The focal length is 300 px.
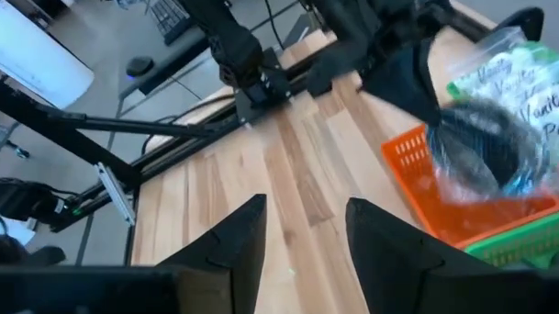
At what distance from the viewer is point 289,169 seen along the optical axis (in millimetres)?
516

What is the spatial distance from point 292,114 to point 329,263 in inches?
11.90

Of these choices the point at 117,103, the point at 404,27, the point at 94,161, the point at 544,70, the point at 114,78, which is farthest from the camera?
the point at 114,78

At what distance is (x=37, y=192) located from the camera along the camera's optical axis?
698mm

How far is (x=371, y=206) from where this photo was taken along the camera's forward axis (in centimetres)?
9.4

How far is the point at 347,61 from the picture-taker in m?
0.230

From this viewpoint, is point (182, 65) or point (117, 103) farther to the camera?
point (117, 103)

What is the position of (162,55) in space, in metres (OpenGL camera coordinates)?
(-0.361, 0.314, -0.912)

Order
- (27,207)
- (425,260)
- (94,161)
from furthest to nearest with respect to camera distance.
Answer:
(27,207), (94,161), (425,260)

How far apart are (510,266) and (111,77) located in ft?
14.164

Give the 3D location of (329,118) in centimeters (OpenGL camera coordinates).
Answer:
(9.0, 6.9, -53.8)

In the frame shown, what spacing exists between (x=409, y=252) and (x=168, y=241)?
1.850 feet

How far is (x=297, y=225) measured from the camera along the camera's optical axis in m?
0.448

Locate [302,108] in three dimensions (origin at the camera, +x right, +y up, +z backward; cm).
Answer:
(4.5, 9.5, -58.7)

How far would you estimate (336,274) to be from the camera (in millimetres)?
381

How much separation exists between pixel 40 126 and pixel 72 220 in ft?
1.022

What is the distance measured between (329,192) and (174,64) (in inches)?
27.09

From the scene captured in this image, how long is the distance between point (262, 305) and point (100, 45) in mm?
5563

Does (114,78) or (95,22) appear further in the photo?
(95,22)

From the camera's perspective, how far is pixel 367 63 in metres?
0.267

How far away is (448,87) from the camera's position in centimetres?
38.8

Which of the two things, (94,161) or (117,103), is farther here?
(117,103)

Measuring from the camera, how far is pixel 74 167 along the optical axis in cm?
282.5
